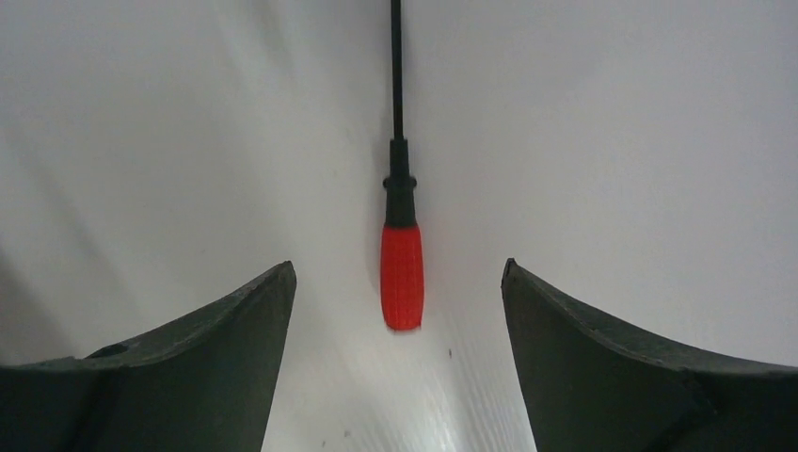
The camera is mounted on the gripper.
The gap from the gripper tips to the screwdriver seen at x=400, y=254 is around 4.9 cm.
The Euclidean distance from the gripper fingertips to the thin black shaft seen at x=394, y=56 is 10.2 cm.
